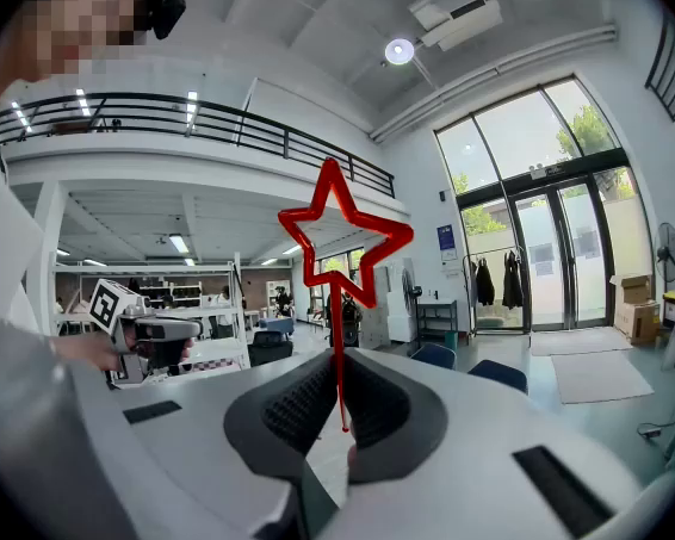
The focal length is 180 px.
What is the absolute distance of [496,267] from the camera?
123.18 inches

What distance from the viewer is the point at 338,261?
7.085 m

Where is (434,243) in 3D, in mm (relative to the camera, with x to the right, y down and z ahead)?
(2329, -615, 3989)

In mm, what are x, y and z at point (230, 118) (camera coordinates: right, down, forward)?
(-1769, -2480, 2160)

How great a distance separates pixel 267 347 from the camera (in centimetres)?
212.1

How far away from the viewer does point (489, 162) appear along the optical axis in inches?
120.67

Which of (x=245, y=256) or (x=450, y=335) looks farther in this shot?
(x=245, y=256)

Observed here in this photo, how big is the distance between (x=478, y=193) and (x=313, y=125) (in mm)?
4109

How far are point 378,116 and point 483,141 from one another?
3.423m

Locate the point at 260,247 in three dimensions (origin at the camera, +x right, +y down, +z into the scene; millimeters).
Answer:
(-2696, -780, 6001)

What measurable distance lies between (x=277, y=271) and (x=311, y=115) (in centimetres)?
547.8

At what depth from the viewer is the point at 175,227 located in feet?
10.409

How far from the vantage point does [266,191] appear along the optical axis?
2142 millimetres

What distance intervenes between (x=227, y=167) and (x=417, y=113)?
4848 mm

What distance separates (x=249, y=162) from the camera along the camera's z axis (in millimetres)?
1916

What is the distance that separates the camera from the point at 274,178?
222.4cm

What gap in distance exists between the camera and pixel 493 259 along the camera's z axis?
10.399ft

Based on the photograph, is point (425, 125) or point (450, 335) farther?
point (425, 125)

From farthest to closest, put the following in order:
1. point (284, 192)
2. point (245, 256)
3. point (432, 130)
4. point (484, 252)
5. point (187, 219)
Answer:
1. point (245, 256)
2. point (432, 130)
3. point (484, 252)
4. point (187, 219)
5. point (284, 192)

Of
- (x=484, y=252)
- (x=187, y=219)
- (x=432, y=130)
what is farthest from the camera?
(x=432, y=130)

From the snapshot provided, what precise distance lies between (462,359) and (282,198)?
3924 millimetres

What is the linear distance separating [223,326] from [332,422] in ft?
12.468

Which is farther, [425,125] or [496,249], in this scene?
[425,125]
